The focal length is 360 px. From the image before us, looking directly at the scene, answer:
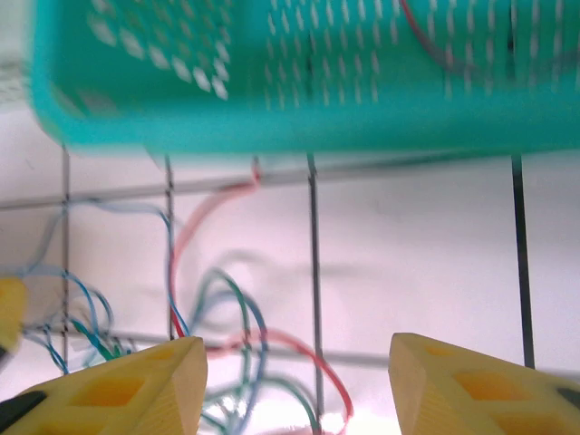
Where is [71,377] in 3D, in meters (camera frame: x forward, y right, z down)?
(0.070, -0.043, 0.031)

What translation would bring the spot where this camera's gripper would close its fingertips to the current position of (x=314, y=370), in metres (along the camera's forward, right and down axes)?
(0.104, 0.011, 0.048)

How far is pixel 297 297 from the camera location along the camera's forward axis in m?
0.202

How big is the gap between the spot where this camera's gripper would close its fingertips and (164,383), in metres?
0.037

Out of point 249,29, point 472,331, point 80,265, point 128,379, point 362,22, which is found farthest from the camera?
point 80,265

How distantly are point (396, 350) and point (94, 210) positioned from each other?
24.8 cm

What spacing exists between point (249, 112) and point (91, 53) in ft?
0.290

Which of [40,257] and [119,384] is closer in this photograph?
[119,384]

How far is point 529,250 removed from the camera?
0.163 m

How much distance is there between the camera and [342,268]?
194 mm

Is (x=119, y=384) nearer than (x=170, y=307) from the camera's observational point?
Yes

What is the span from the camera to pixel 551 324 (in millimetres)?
159

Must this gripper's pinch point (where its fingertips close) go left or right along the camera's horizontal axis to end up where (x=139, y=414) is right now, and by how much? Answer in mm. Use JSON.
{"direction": "left", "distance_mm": 27}

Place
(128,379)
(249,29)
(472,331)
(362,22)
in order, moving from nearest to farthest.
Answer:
(128,379)
(472,331)
(362,22)
(249,29)

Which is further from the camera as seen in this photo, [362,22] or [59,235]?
[59,235]

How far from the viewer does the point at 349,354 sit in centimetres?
19.0

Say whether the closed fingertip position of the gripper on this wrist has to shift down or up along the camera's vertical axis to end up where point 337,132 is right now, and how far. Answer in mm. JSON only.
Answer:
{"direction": "up", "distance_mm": 57}

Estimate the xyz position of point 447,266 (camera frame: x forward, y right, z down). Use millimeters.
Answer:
(175, 77, 22)

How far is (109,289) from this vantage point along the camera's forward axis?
10.00 inches

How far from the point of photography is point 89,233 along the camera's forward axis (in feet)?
0.865

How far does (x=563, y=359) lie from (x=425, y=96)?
0.478ft

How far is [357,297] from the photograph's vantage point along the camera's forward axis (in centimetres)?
19.0

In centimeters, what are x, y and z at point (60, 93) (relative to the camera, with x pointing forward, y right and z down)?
(13.0, -8.4, -4.7)

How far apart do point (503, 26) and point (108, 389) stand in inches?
8.18

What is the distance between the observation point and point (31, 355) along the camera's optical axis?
0.281m

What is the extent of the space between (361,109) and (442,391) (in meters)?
0.064
